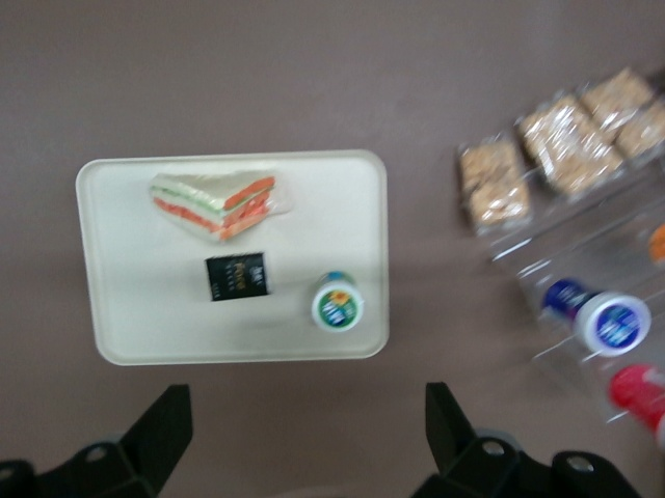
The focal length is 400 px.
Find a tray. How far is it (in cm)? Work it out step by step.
Pixel: (125, 206)
Edge pixels: (85, 264), (388, 253)
Size in pixels = √((388 − 85)² + (264 − 253)²) = 303 px
True size ≈ 38.7 cm
Depth = focal length × true size / size in pixels = 400 × 38.7 / 303 = 51.1 cm
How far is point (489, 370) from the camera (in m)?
0.542
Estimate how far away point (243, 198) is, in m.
0.436
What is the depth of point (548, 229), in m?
0.509
